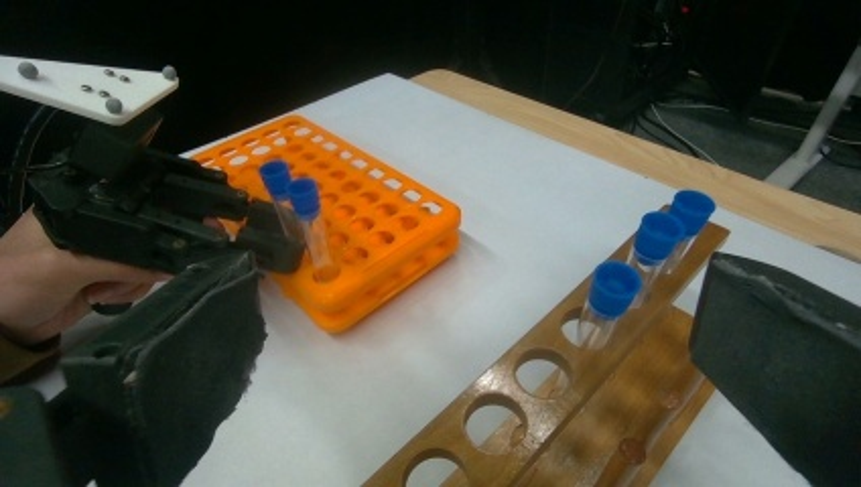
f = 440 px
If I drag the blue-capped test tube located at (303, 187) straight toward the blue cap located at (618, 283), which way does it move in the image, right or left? Right.
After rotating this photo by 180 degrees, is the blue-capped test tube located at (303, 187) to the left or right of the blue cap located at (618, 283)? Right.
